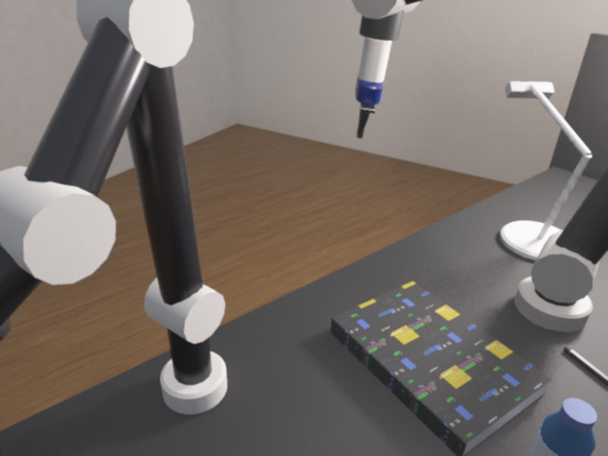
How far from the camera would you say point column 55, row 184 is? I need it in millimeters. 299 mm
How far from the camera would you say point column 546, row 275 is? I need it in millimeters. 699 mm
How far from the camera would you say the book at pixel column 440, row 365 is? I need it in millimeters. 617 mm
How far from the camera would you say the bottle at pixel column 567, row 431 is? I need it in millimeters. 461 mm
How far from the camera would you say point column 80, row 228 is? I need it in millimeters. 300 mm
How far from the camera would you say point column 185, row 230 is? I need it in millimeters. 467 mm
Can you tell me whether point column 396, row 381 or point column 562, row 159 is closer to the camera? Point column 396, row 381
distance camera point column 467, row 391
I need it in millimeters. 582 mm
